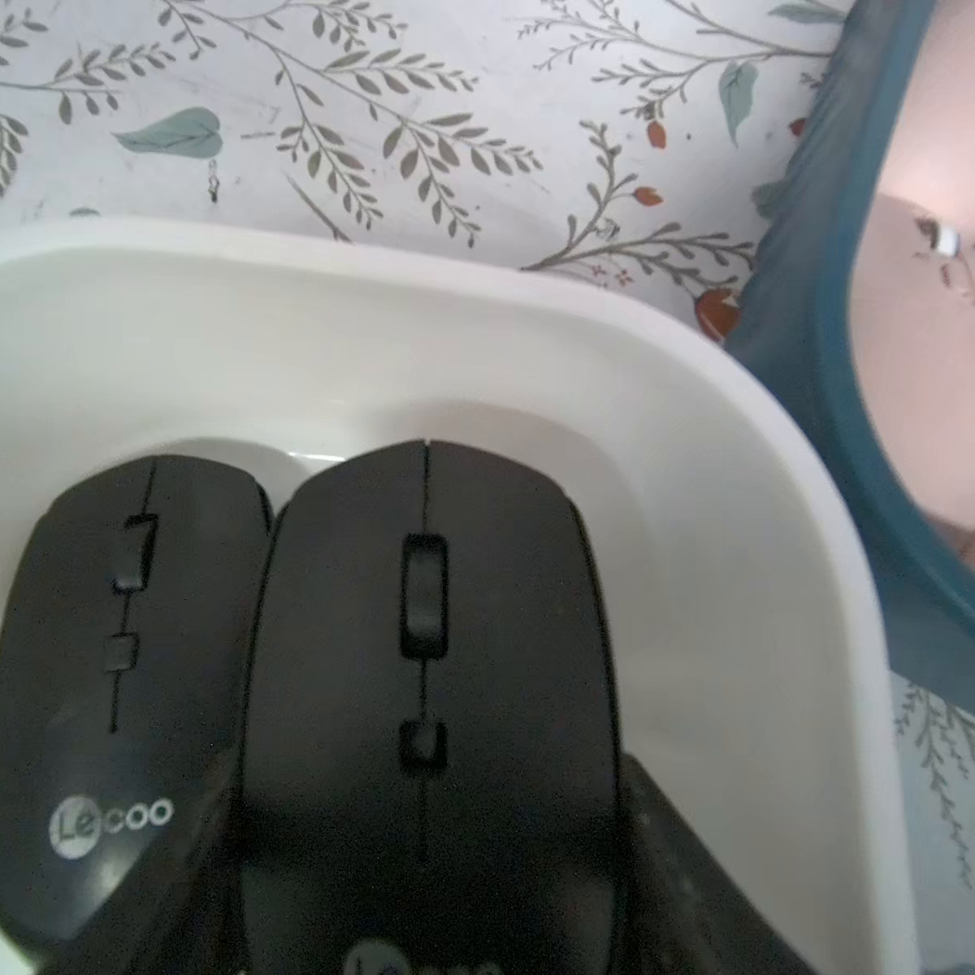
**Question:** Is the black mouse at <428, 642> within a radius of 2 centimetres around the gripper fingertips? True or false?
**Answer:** false

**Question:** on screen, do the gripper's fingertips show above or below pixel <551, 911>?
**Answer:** above

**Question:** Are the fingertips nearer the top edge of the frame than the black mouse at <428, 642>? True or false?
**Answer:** false

